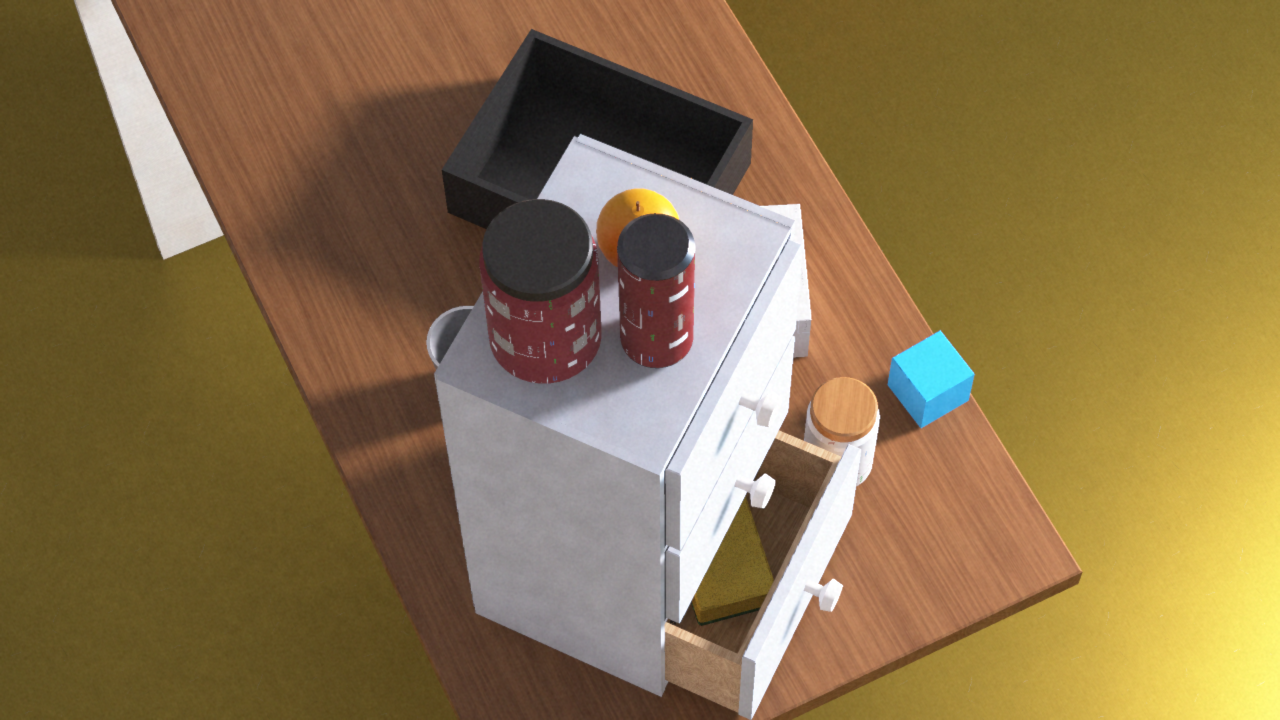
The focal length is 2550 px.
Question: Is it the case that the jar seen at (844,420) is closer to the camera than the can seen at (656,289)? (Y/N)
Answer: N

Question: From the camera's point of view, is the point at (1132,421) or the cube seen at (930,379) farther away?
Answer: the point at (1132,421)

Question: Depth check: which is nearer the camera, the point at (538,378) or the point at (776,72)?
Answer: the point at (538,378)

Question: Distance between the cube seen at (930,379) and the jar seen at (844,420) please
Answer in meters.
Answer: ~0.12 meters

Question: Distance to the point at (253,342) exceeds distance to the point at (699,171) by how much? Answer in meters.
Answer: ~0.96 meters

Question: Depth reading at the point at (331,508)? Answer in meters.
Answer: ~3.27 meters

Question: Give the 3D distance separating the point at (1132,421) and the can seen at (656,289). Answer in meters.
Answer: ~1.71 meters

